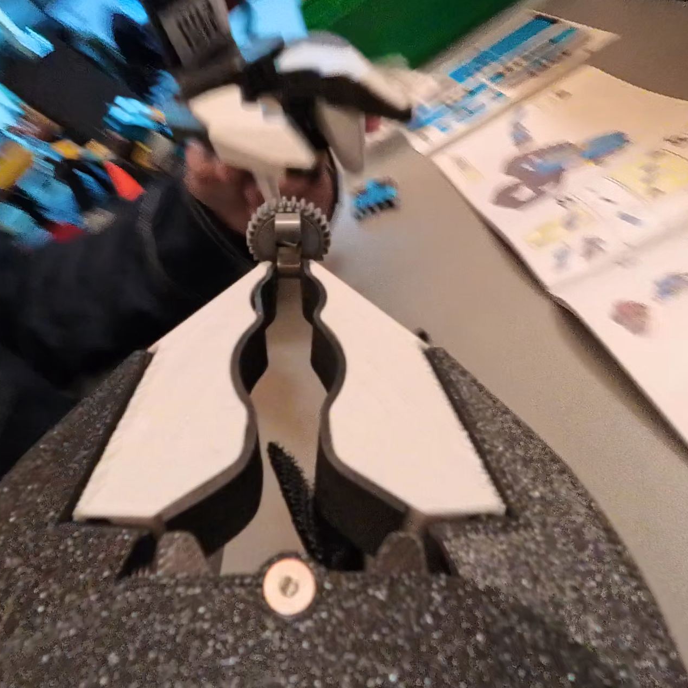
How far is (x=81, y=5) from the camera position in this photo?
4223 millimetres

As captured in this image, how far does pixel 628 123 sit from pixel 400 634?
0.340 meters

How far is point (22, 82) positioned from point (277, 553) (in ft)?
4.348

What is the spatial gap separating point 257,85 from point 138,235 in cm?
18.6

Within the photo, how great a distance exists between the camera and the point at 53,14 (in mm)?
4292

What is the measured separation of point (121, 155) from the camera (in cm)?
45.8

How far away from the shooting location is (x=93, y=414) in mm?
76

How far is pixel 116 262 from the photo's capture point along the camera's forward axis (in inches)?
14.09

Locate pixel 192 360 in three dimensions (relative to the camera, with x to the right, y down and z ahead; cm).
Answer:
(-3.3, 0.3, 8.9)

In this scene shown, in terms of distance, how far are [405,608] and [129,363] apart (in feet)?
0.219

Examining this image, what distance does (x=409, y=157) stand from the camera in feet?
1.303

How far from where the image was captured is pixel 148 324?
381 millimetres

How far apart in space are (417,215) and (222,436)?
11.98 inches

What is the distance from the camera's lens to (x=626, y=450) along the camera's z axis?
0.643 ft

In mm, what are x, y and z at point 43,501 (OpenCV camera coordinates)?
(-45, 23, 62)

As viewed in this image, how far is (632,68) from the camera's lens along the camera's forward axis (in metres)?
0.322

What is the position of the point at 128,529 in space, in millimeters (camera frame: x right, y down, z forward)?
(-31, 26, 61)

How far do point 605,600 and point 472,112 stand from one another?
41.2 cm
